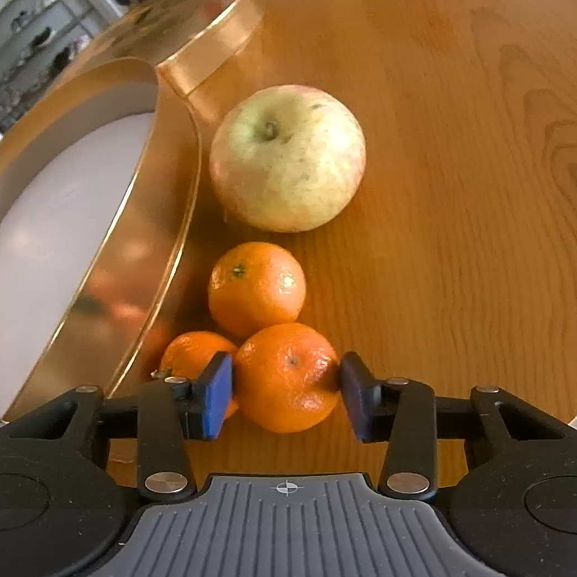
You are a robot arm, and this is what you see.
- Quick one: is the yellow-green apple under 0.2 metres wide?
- Yes.
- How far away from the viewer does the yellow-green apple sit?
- 0.172 metres from the camera.
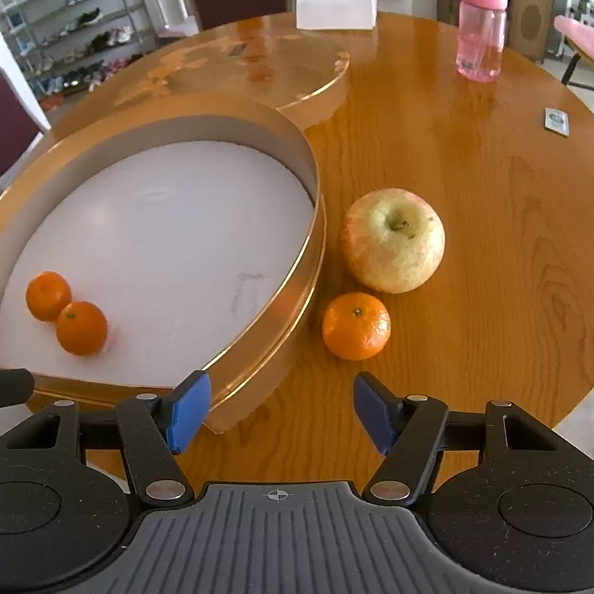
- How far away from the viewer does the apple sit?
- 0.244 metres from the camera.
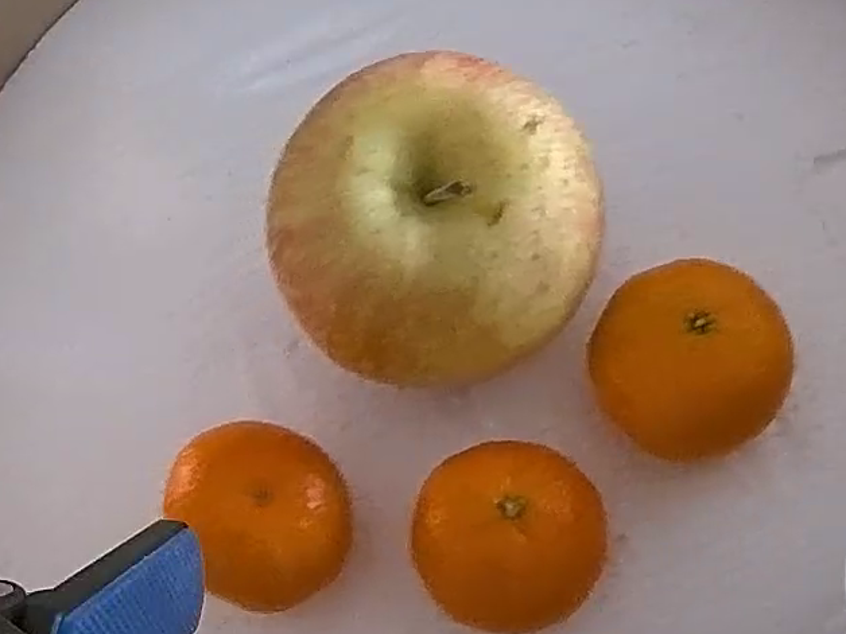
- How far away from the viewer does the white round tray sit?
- 0.299 metres from the camera.
